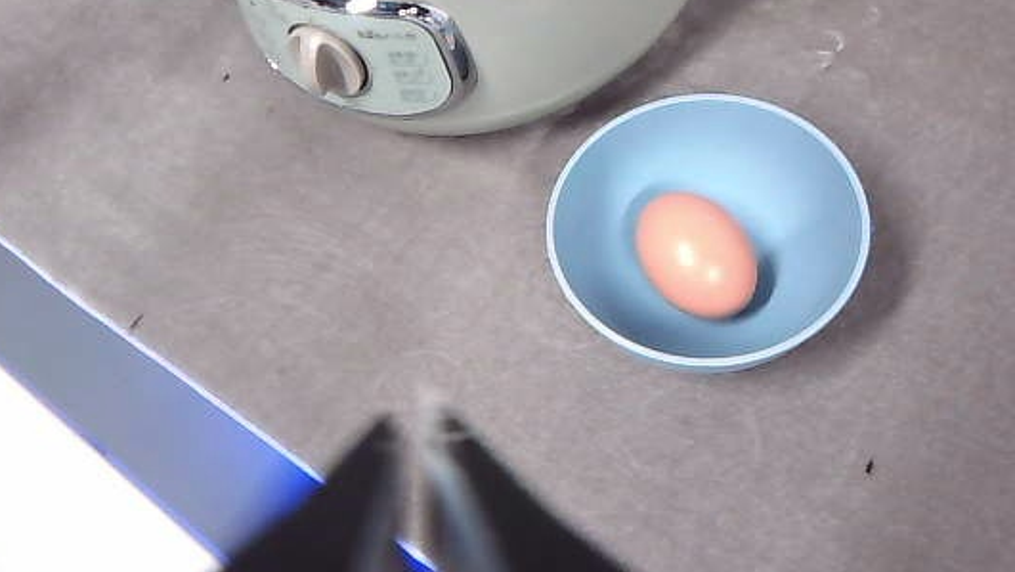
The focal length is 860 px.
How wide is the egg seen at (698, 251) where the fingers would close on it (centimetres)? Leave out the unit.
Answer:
5.9
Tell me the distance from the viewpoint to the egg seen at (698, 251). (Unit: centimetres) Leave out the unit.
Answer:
35.6
